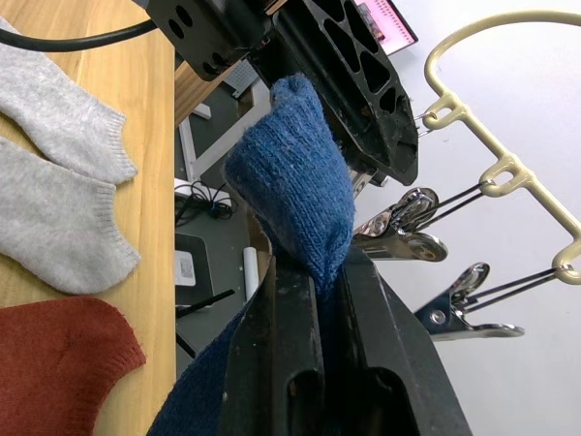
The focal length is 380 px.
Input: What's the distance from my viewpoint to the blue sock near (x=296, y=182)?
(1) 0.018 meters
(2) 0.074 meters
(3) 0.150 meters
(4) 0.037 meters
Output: (2)
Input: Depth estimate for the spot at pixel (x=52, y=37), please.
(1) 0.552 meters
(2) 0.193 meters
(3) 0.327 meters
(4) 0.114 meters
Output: (3)
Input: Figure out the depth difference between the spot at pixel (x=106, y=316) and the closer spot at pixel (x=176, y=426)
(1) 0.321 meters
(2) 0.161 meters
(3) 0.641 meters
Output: (2)
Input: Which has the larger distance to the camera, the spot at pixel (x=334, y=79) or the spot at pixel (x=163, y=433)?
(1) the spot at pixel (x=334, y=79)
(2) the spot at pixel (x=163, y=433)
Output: (1)
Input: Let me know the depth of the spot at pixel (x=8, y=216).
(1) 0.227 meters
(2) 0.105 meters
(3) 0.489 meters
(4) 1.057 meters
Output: (1)
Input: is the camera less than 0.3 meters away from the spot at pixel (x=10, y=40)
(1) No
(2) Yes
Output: (2)
